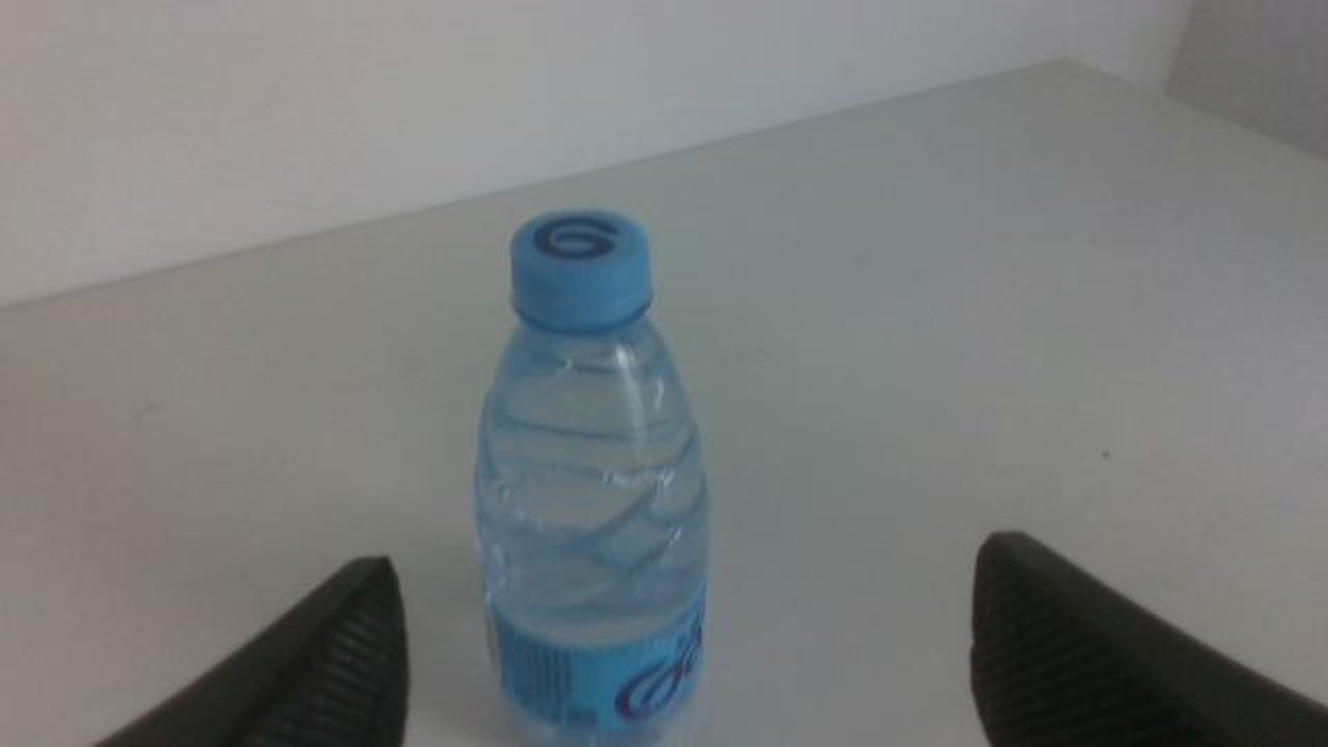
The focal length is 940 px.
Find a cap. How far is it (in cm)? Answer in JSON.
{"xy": [577, 247], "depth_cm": 21.6}
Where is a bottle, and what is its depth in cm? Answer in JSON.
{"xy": [592, 501], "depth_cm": 23.5}
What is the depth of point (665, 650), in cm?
27.9
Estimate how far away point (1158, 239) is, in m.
0.565
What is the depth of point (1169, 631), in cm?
9.0
